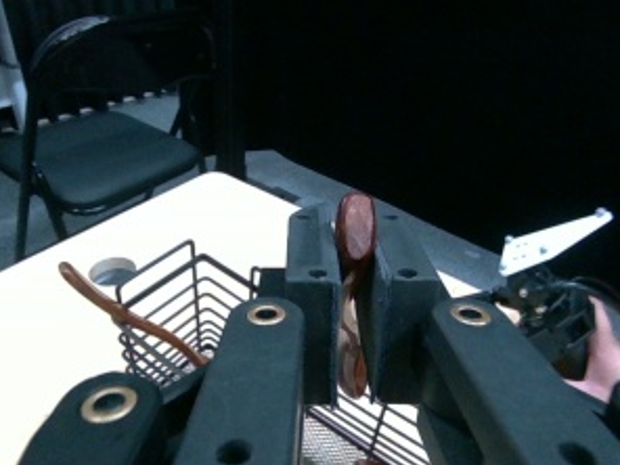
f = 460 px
depth of the spot at <438, 80>: 1.23 m.
depth reading for the spot at <476, 116>: 1.21 m.
the spot at <160, 122> distance to camera: 2.23 m.
the spot at <237, 24> distance from lens: 1.37 m.
nearer item, the spot at <156, 139> vs the spot at <216, 97>: The spot at <156, 139>.
